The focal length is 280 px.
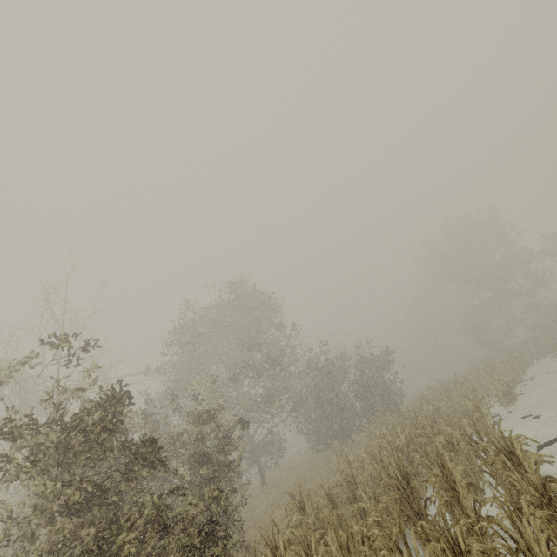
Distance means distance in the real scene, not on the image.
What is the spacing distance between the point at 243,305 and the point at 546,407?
60.3ft

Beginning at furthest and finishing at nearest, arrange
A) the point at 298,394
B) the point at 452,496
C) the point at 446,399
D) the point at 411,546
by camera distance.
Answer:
the point at 298,394 > the point at 446,399 > the point at 411,546 > the point at 452,496

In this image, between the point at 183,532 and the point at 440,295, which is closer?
the point at 183,532

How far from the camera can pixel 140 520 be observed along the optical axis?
559cm

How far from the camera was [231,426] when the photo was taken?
33.8 ft

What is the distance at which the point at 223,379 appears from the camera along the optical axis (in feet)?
61.6

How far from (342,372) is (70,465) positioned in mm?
16520

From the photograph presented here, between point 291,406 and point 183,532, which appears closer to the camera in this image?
point 183,532

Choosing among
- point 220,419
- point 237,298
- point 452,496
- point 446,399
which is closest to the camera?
point 452,496

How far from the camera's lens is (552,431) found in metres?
10.0

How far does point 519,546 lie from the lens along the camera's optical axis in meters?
3.43

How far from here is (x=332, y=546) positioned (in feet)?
14.5

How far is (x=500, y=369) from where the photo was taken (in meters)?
19.9

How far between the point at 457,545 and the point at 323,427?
15.9m

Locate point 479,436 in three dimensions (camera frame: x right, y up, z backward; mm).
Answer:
(4618, -3620, -6383)

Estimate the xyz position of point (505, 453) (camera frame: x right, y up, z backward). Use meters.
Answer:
(4.12, -3.19, -5.07)

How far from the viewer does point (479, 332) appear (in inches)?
1272

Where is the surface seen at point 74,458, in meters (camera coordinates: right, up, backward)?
(-3.64, -3.20, -4.96)

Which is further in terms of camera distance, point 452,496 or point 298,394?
point 298,394
